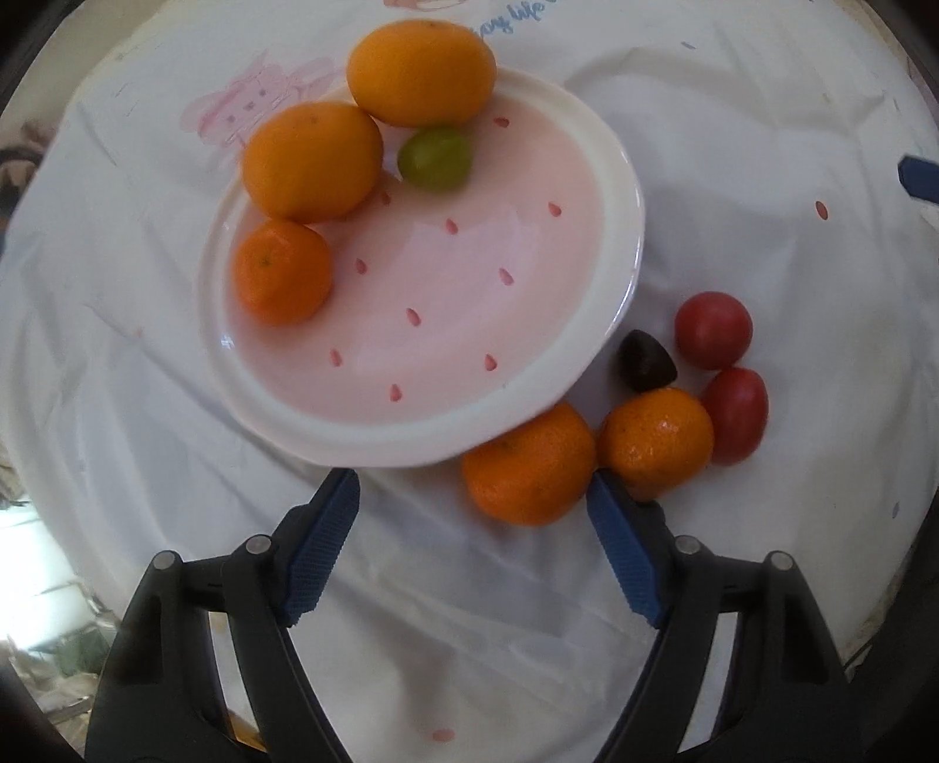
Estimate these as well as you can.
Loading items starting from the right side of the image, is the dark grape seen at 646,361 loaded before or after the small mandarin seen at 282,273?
before
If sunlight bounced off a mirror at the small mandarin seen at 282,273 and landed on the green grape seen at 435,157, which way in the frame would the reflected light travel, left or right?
right
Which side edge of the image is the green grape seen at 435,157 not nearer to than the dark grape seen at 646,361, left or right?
right
